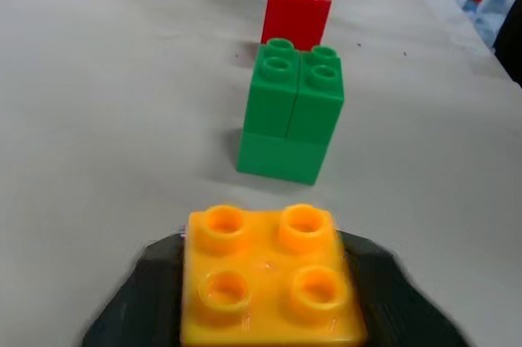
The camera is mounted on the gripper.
distance from the green cube seen at (275, 74) to the red cube seen at (298, 10) (metres)? A rough figure will do. Just the number.
0.08

Planning a pinch grasp: is the green cube seen at (275, 74) narrower than the 0.04 metres finger gap? (yes/no)
yes

